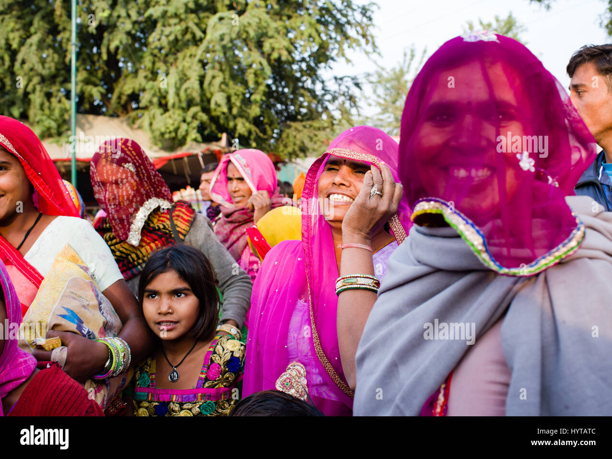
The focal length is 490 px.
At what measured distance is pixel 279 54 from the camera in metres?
13.0

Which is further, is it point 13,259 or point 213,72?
point 213,72

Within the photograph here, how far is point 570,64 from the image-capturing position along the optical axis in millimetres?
2734

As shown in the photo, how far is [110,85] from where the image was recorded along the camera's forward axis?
14288mm

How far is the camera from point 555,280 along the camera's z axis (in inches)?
40.7

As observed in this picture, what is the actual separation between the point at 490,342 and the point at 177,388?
5.60 feet

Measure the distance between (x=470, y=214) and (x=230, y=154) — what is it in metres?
3.56

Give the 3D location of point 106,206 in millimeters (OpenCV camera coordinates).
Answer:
(-1234, -139, 3019)

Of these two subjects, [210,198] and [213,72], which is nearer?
[210,198]

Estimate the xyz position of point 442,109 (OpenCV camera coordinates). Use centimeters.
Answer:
(33, -29, 119)

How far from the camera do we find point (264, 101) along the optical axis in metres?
13.5

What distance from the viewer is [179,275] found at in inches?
98.3

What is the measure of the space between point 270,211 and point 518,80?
2265mm

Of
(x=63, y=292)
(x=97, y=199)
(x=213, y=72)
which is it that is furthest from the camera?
(x=213, y=72)

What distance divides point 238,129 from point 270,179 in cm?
848

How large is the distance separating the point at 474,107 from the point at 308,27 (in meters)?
12.6

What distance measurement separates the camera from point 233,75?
40.3ft

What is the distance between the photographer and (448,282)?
1.15 meters

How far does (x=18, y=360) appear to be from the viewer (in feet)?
5.45

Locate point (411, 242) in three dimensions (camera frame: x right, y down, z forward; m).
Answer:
(0.28, 0.03, 1.27)

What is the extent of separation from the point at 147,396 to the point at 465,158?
6.21 ft
